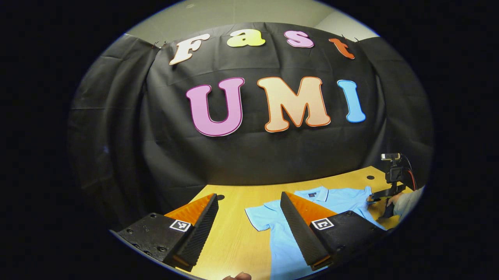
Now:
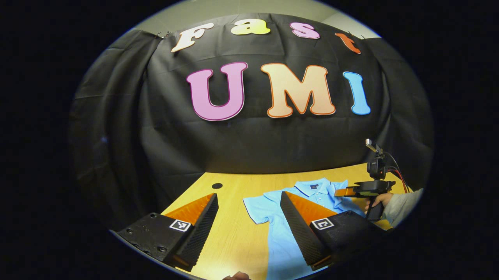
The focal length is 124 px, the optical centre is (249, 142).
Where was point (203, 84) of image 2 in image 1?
[202, 100]
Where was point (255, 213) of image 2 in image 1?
[257, 221]
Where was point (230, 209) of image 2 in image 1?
[233, 218]
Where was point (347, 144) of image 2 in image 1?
[343, 152]
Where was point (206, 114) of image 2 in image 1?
[206, 129]
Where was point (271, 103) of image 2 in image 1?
[269, 117]
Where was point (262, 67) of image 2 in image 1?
[259, 82]
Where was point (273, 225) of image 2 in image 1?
[274, 231]
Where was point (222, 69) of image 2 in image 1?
[220, 85]
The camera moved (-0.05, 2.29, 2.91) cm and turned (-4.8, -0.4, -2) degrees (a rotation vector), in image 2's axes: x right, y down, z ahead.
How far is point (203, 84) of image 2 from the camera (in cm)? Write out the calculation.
In image 1: (202, 100)
Lens distortion: too large to triangulate
Depth by eye ≈ 51.7 cm
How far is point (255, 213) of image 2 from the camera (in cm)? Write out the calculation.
In image 1: (257, 221)
Lens distortion: too large to triangulate
Depth by eye ≈ 35.2 cm
